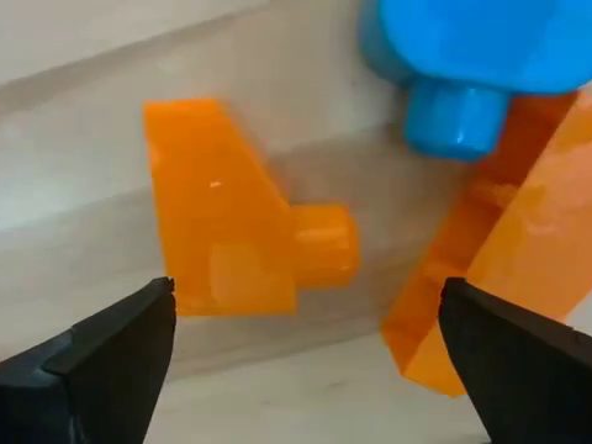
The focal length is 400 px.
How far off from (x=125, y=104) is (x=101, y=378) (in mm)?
96

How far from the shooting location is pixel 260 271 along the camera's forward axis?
0.115 meters

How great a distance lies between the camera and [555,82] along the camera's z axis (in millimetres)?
105

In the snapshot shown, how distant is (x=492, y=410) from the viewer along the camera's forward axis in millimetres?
86

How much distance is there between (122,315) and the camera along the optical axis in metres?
0.078

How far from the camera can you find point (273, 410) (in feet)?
0.537

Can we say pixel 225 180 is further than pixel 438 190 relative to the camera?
No

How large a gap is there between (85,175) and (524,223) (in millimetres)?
140

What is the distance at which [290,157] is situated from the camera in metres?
0.137

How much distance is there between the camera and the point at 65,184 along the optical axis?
0.447ft

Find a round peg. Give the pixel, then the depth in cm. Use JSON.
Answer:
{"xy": [234, 215], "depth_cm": 11.0}

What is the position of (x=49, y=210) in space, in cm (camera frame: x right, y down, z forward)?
(-8.9, -0.4, 13.8)

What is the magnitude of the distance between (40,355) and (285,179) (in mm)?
93

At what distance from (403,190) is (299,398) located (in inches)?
3.68

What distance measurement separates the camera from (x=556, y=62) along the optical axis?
10.3 centimetres

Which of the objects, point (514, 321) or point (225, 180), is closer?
point (514, 321)

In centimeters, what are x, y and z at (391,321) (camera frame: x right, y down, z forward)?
(3.4, 3.6, 14.6)

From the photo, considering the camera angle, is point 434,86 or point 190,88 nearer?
point 434,86
